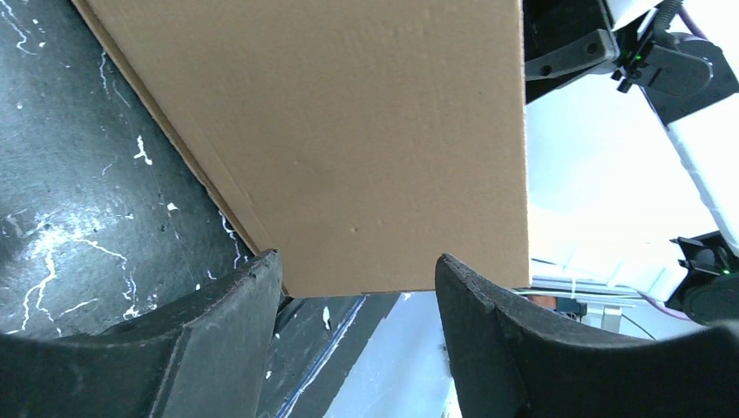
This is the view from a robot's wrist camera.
Where along the depth axis is the spot at pixel (x=583, y=287), counting from the camera?
A) 75.9 centimetres B) 155.6 centimetres
-> A
which one closer to camera, the spot at pixel (x=394, y=121) or the spot at pixel (x=160, y=178)?
A) the spot at pixel (x=394, y=121) B) the spot at pixel (x=160, y=178)
-> A
Which one is more in the foreground, the spot at pixel (x=201, y=113) or the spot at pixel (x=504, y=57)?
A) the spot at pixel (x=201, y=113) B) the spot at pixel (x=504, y=57)
-> B
Straight-line distance, the spot at pixel (x=504, y=57) to the spot at pixel (x=201, y=113)?
A) 15.0 centimetres B) 7.9 centimetres C) 28.5 centimetres
-> A
I need to know if the spot at pixel (x=281, y=17) is closer than 30 centimetres to the camera.
A) No B) Yes
-> B
